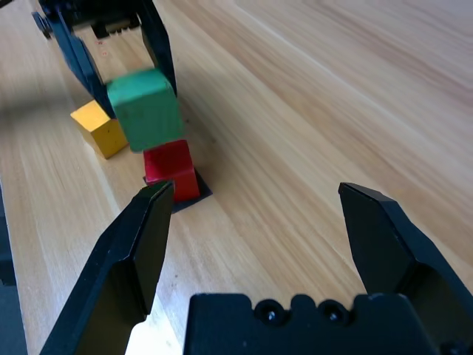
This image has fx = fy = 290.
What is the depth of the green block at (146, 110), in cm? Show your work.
True span ≈ 5.4 cm
Opposite edges: (134, 73), (158, 145)
Span in the image = sqrt((158 - 134)^2 + (145 - 73)^2) = 76 px
Depth = focal length * true span / span in the image = 290 * 5.4 / 76 = 20.6 cm
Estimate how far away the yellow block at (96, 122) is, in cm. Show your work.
True span ≈ 5.6 cm
Opposite edges: (85, 105), (116, 152)
Span in the image = sqrt((116 - 85)^2 + (152 - 105)^2) = 56 px
Depth = focal length * true span / span in the image = 290 * 5.6 / 56 = 29.0 cm
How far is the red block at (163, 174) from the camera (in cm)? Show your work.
True span ≈ 4.0 cm
Opposite edges: (145, 179), (192, 167)
Span in the image = sqrt((192 - 145)^2 + (179 - 167)^2) = 49 px
Depth = focal length * true span / span in the image = 290 * 4.0 / 49 = 23.7 cm
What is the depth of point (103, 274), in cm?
7.4
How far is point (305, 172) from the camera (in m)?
0.29
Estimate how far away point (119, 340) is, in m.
0.08
